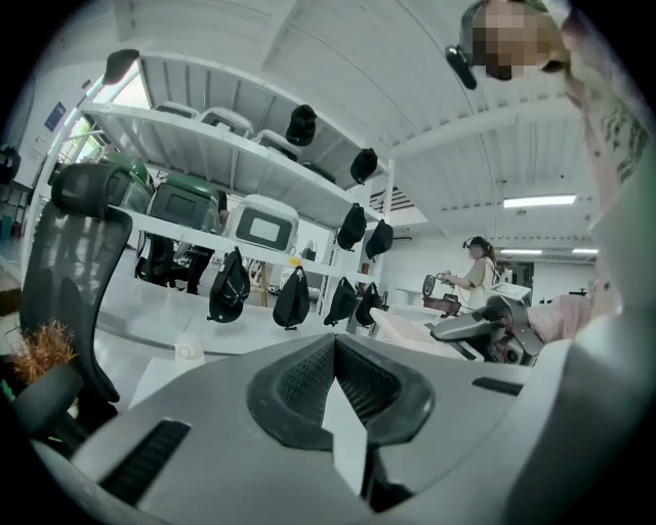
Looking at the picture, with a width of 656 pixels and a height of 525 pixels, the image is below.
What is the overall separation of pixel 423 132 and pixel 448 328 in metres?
2.324

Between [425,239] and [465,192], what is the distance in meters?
1.957

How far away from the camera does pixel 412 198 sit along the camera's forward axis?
2.468 meters

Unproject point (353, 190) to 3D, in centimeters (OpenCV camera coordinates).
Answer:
(22.7, -71.5, 148.2)

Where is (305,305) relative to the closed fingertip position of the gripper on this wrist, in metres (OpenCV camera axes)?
(-0.115, 0.140, 0.542)

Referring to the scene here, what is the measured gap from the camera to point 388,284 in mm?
4348

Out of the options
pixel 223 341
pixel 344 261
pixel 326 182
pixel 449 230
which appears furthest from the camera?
pixel 449 230

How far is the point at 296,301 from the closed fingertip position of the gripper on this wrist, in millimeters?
534

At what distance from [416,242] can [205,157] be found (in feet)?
15.487

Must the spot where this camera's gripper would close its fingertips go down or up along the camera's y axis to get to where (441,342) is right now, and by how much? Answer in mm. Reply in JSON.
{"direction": "down", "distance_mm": 61}

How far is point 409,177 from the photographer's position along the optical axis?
7.419 feet

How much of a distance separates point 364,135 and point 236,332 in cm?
231.4

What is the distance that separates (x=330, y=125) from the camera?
0.752m

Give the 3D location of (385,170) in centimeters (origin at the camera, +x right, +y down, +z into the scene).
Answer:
(42.5, -69.3, 105.8)

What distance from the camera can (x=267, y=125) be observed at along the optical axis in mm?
797

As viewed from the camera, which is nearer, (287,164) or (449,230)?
(287,164)

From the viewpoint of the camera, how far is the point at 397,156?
1815mm

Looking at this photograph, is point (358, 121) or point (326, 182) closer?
point (326, 182)

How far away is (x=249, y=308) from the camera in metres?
1.019

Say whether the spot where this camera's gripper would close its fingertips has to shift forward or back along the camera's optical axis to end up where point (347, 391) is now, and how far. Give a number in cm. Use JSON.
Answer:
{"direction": "back", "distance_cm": 2.0}

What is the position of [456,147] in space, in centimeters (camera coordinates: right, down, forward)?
(165.3, -149.3, 141.6)

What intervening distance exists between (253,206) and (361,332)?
3.253 feet

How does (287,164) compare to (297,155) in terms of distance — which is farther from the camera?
(297,155)

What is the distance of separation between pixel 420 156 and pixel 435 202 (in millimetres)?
1310

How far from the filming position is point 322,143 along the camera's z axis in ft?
2.988

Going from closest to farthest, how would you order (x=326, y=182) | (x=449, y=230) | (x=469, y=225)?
(x=326, y=182) → (x=469, y=225) → (x=449, y=230)

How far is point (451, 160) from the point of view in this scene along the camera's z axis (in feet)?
5.440
